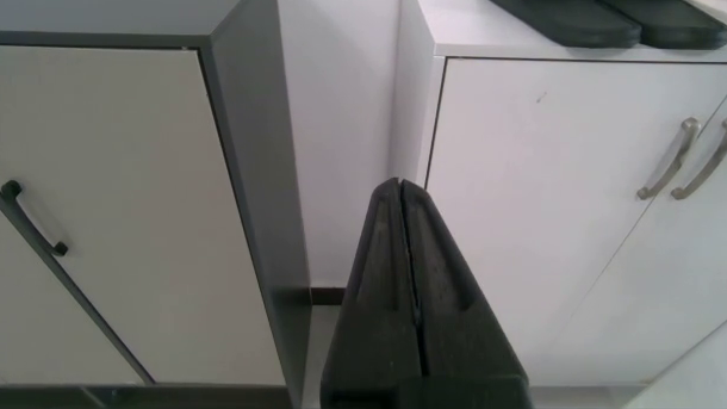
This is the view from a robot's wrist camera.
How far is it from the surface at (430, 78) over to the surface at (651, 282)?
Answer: 42.5 centimeters
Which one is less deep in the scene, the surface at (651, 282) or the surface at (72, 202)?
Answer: The surface at (72, 202)
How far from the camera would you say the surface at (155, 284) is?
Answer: 50.3 centimeters
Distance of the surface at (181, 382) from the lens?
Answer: 69.3 centimeters
